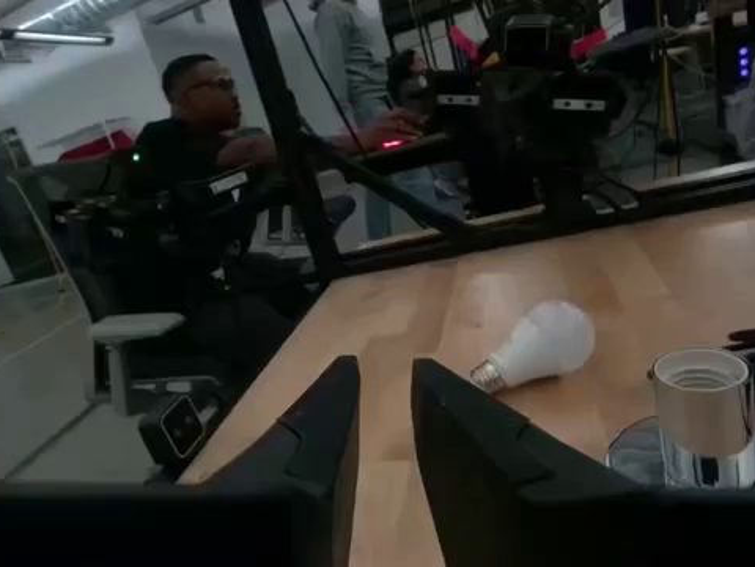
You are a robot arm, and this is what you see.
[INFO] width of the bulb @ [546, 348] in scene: 4.5 cm
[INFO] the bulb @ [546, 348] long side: 8.6 cm
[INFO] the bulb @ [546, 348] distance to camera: 39.6 cm
